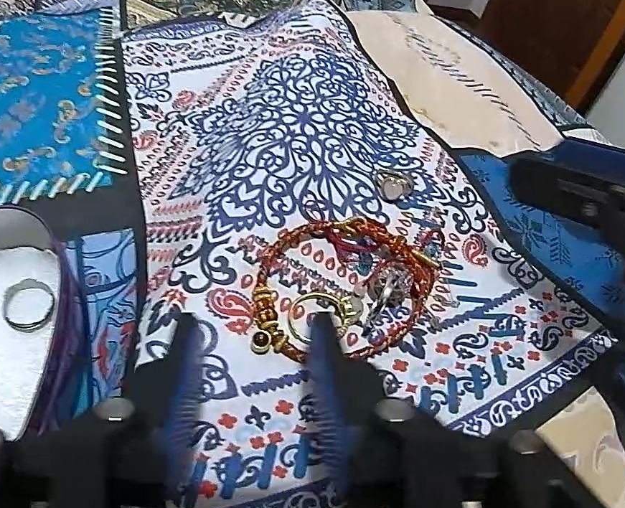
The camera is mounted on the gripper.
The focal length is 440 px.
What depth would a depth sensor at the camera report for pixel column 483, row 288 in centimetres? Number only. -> 16.9
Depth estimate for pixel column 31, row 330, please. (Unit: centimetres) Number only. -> 13.0
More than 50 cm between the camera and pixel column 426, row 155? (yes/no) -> No.
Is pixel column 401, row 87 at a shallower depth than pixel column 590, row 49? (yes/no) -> Yes.
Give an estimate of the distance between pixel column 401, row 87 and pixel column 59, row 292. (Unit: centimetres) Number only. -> 22.8
